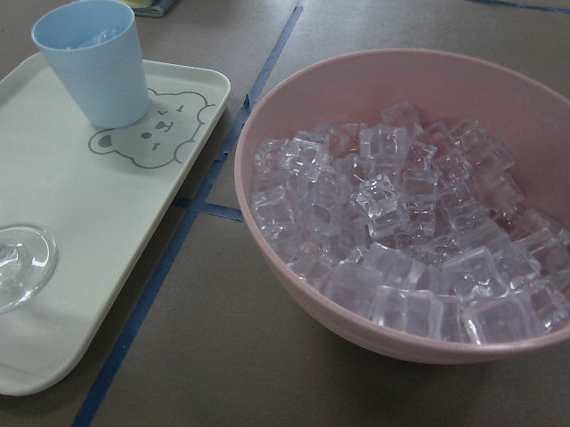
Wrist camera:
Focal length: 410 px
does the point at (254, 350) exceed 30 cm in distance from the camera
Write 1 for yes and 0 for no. 0
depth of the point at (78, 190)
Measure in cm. About 32.5 cm.
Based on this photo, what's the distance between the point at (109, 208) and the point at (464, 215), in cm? 25.0 cm or so.
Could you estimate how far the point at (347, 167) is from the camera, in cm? The depth is 26.0 cm.
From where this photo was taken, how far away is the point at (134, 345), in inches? The camera is 9.9 in from the point at (134, 345).
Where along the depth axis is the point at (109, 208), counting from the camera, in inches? It's about 12.4 in away.
